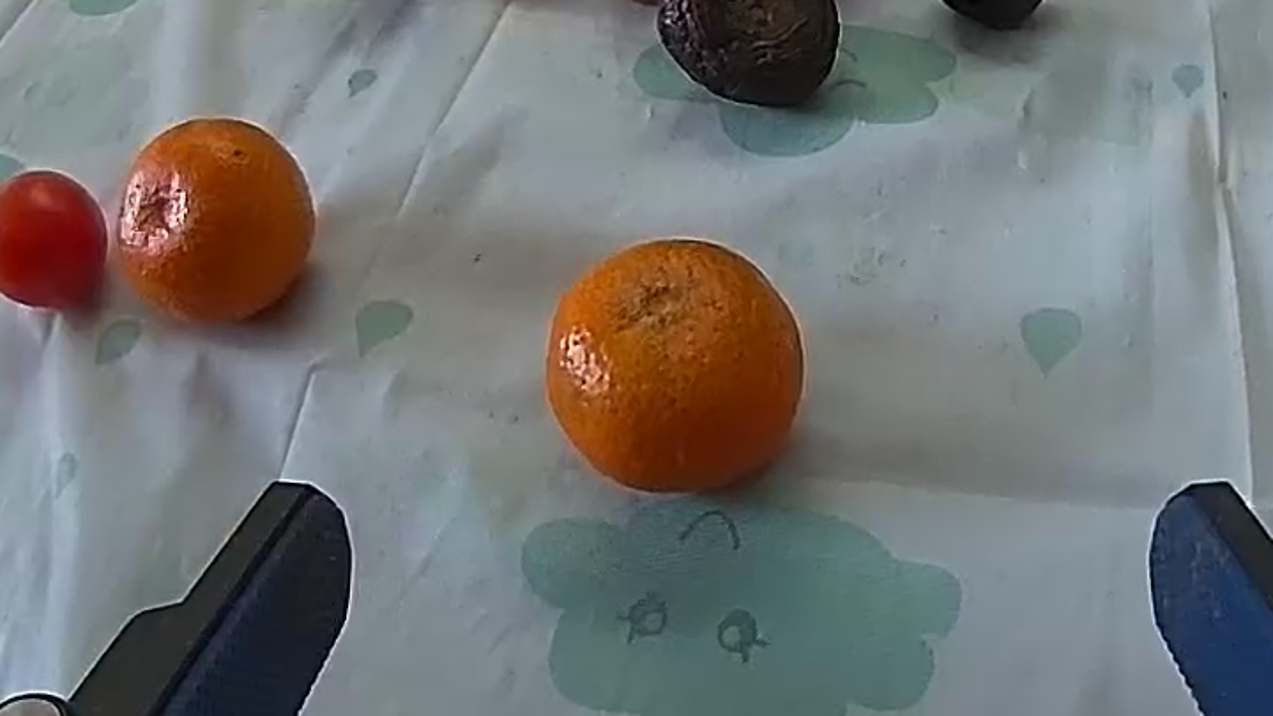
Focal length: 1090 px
[request] In the frame, is the red tomato @ column 45, row 234 to the right or to the left of the little orange @ column 672, row 370?
A: left
B: right
[reply] A
[request] in the photo, does the little orange @ column 672, row 370 have to go down or up to get to the red tomato @ column 45, row 234?
A: up
B: down
[reply] A
[request] In terms of width, is the little orange @ column 672, row 370 smaller than 3 cm?
A: Yes
B: No
[reply] B
